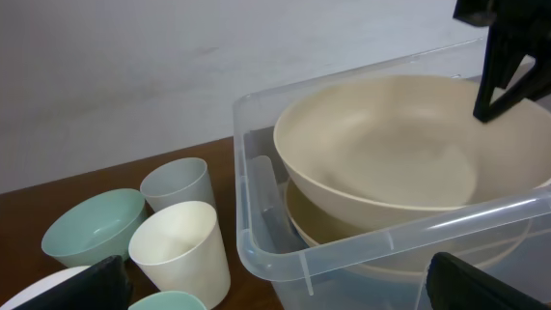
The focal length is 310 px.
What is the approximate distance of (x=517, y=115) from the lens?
25.1 cm

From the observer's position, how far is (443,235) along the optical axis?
148 mm

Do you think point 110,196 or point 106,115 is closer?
point 110,196

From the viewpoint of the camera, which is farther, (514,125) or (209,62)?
(209,62)

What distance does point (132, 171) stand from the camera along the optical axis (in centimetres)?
58.9

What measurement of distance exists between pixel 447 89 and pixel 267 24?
34.9 cm

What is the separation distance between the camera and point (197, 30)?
1.775 feet

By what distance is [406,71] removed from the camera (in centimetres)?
38.5

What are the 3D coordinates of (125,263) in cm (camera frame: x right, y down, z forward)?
(-17.9, 12.9, 37.5)

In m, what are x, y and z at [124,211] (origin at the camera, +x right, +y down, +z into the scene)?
(-0.209, 0.078, 0.437)

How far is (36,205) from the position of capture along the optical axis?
0.558 meters

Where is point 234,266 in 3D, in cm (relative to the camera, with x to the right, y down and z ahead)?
(-4.4, 12.0, 33.7)

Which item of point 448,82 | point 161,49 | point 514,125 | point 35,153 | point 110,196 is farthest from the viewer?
point 35,153

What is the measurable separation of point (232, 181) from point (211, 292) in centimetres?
22.0

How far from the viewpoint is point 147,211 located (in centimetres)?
41.3

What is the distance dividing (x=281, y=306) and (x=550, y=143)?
0.824 ft

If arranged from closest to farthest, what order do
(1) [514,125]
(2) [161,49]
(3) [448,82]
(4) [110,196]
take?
1. (1) [514,125]
2. (3) [448,82]
3. (4) [110,196]
4. (2) [161,49]

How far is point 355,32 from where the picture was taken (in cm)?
57.3

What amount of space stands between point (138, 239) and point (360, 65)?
1.619 feet

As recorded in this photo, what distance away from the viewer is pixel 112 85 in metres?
0.564

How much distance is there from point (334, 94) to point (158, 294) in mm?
245

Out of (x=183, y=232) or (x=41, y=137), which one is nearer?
(x=183, y=232)

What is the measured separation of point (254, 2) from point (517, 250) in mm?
505
